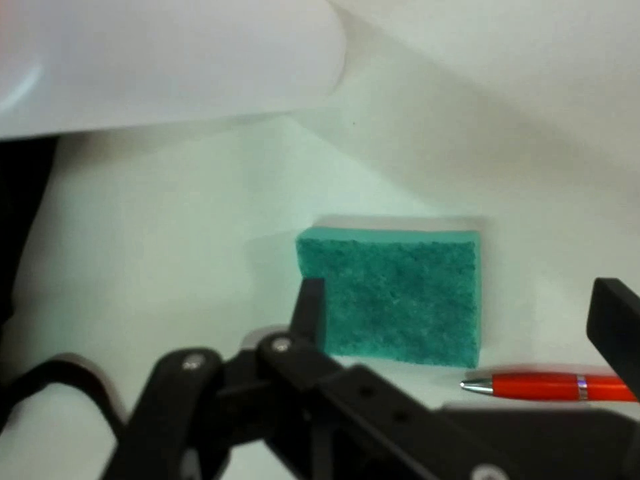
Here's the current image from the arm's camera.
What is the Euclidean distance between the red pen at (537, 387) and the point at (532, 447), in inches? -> 5.8 inches
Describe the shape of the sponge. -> Rectangular block
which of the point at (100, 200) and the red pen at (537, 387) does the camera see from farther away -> the point at (100, 200)
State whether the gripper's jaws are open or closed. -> Open
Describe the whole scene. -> A teal-green sponge lies on a white surface, with a red and silver pen near it at the lower right. A large, smooth whitish object is partly visible at the top left, and a black cable-like strip curves in at the lower left. Parts of a black gripper show along the bottom and right edges.
